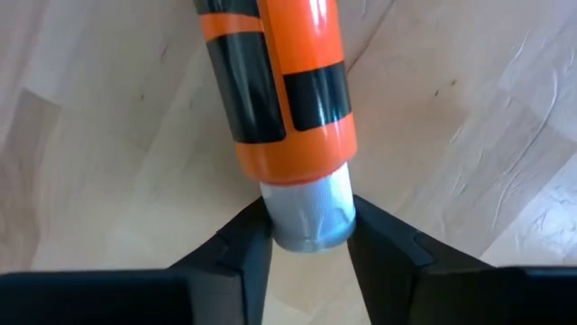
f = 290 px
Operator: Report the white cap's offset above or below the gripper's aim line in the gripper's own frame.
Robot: Up 15 millimetres.
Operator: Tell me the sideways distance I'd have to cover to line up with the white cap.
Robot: Left 4 millimetres.
